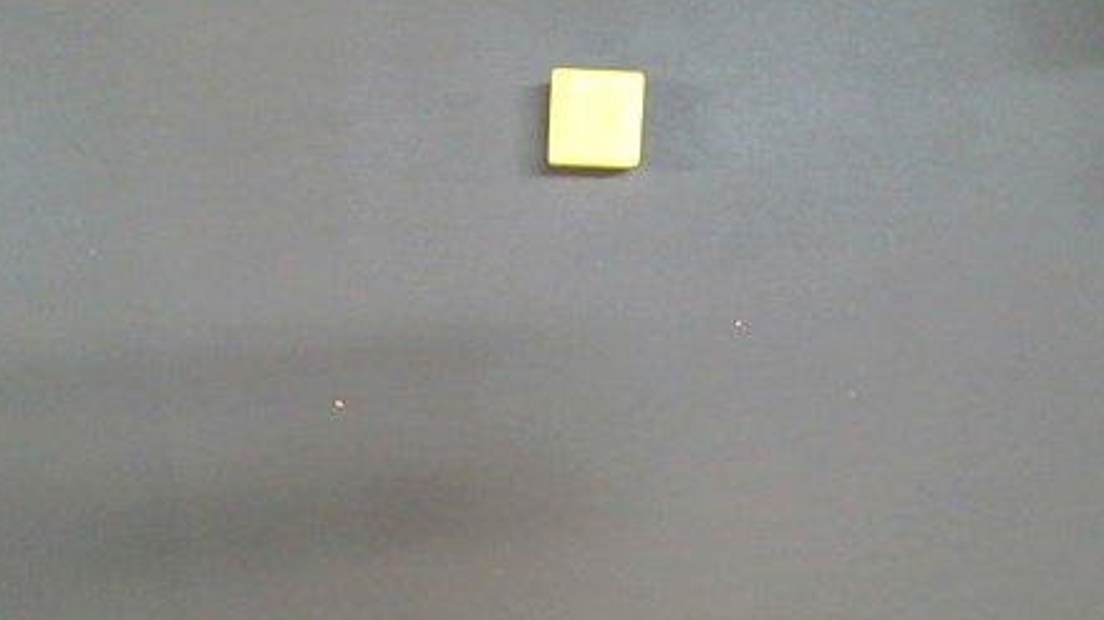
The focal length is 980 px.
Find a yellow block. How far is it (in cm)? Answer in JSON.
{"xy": [596, 104], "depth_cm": 52.0}
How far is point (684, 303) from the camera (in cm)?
58.2
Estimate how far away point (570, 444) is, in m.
0.598
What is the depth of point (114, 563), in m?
0.615
